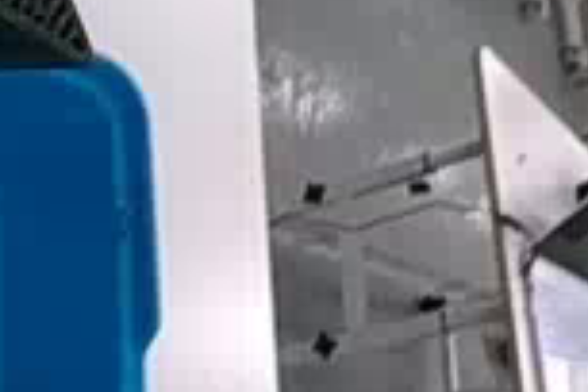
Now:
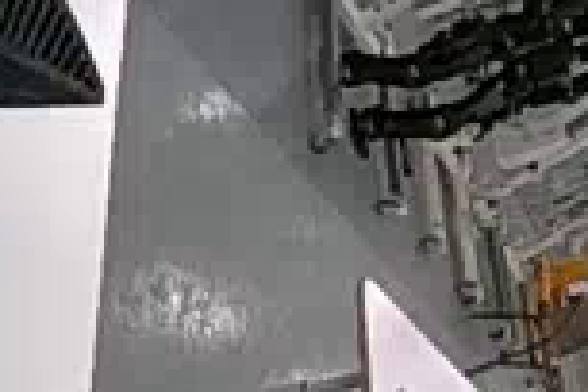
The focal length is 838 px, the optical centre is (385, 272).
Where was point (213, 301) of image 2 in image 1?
[323, 83]
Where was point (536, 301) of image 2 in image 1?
out of view
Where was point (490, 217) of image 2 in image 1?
out of view
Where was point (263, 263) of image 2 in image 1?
[366, 41]
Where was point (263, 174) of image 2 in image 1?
out of view
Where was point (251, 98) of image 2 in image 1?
out of view
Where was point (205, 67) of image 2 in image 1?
out of view
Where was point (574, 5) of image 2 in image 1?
out of view
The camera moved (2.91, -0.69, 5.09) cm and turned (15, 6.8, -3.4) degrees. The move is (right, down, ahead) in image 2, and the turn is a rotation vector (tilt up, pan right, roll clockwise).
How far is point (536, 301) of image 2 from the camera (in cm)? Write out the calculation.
Match in image 1: out of view, so can't triangulate
Estimated depth ~ 644.1 cm
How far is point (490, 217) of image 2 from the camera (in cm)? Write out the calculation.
Match in image 1: out of view, so can't triangulate
Estimated depth ~ 529.5 cm
